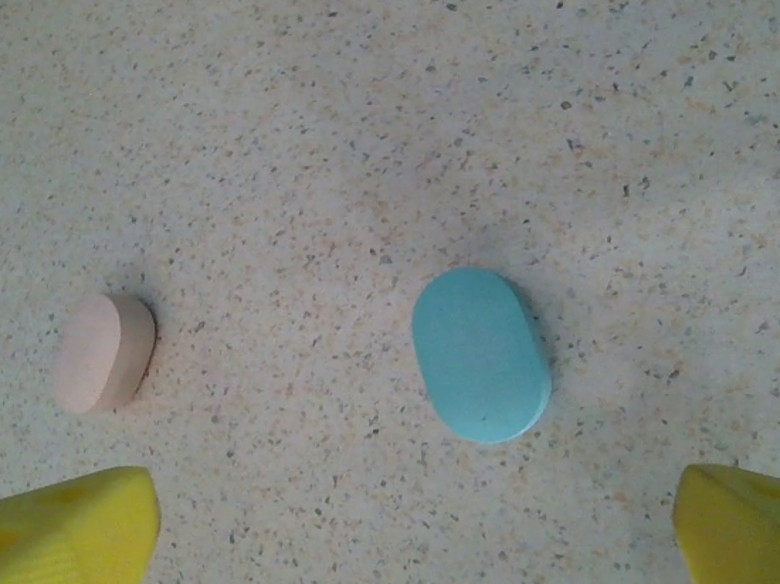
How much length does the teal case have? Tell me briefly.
My estimate is 5.7 centimeters.

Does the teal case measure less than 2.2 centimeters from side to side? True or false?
False.

